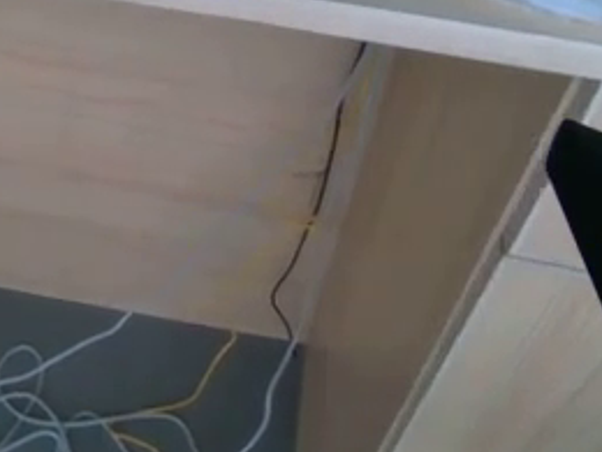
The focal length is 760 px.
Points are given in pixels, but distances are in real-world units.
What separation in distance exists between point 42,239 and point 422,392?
804mm

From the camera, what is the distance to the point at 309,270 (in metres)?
1.226

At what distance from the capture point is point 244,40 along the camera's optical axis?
0.926 m

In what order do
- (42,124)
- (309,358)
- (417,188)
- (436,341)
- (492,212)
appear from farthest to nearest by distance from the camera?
(309,358)
(42,124)
(417,188)
(436,341)
(492,212)

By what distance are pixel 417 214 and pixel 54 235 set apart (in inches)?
28.08

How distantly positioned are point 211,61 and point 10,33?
10.39 inches

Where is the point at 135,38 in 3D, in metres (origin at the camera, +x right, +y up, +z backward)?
(-0.206, 0.236, -0.928)

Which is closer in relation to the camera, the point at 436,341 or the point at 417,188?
the point at 436,341

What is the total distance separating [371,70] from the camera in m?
0.928

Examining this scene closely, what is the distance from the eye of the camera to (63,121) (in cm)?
103.1

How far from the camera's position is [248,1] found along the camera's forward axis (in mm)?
360

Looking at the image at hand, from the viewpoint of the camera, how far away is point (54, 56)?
0.950 metres

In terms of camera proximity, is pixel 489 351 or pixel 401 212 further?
pixel 401 212

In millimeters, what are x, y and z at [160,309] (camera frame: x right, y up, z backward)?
(-244, -147, -1333)

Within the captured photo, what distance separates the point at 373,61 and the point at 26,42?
0.443 m

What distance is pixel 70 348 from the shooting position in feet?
4.200

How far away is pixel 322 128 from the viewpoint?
1.012 m

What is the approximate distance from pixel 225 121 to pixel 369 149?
0.194m

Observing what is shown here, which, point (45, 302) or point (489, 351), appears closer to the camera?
point (489, 351)

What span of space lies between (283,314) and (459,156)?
0.759m

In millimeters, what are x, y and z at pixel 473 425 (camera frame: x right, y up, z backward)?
(134, -155, -627)

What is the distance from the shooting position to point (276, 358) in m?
1.320

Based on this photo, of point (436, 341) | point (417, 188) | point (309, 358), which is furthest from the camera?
point (309, 358)
